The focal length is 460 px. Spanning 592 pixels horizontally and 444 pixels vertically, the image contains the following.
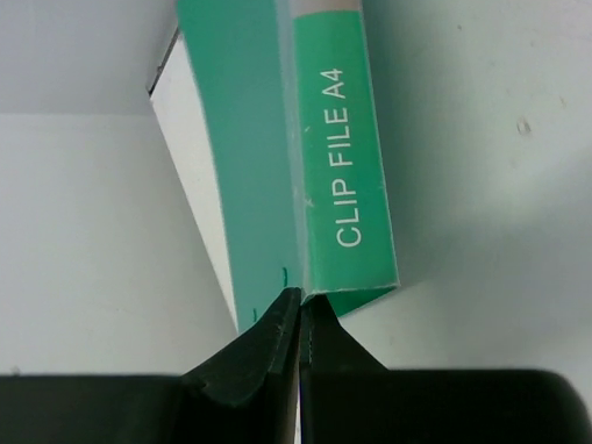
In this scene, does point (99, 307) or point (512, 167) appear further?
point (99, 307)

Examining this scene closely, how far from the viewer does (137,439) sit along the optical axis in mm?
31

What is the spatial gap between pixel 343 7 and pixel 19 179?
47.7 cm

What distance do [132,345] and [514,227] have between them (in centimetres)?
40.8

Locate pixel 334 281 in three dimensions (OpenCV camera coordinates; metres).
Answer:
(0.009, 0.014, 0.105)

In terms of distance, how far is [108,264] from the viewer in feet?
1.647

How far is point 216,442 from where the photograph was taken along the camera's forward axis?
48 mm

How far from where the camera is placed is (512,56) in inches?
7.48

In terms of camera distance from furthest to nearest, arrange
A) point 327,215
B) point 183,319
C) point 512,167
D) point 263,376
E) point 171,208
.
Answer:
point 171,208
point 183,319
point 512,167
point 327,215
point 263,376

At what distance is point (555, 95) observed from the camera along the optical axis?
178 mm

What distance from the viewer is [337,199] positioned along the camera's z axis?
11.3cm

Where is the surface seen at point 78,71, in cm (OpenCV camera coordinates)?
(-22.8, -15.7, 49.7)

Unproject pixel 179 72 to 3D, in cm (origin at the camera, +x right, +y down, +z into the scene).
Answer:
(-10.3, -13.2, 41.7)

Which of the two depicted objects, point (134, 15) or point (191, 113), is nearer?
point (191, 113)

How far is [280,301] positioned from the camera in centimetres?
12.9

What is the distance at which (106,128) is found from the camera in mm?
573

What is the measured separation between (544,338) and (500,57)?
12.5 cm

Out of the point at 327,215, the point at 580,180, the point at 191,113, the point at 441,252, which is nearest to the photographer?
the point at 327,215

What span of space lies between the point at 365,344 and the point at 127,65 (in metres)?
0.405

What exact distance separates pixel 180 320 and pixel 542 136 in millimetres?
428

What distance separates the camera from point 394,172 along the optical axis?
0.809ft

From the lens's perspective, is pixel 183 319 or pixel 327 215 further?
pixel 183 319

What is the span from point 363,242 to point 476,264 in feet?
0.423
